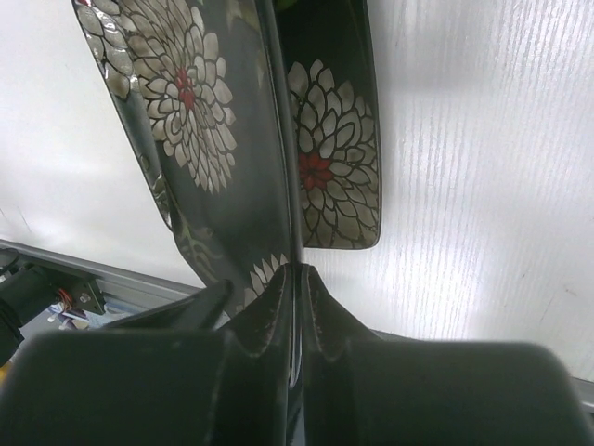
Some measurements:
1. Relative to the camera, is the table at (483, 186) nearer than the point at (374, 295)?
yes
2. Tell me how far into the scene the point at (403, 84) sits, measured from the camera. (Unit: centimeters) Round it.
21 centimeters
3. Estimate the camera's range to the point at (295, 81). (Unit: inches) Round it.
9 inches
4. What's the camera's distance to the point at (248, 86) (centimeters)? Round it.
18 centimeters
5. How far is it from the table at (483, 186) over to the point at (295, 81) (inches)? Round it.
5 inches
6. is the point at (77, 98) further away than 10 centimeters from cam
yes
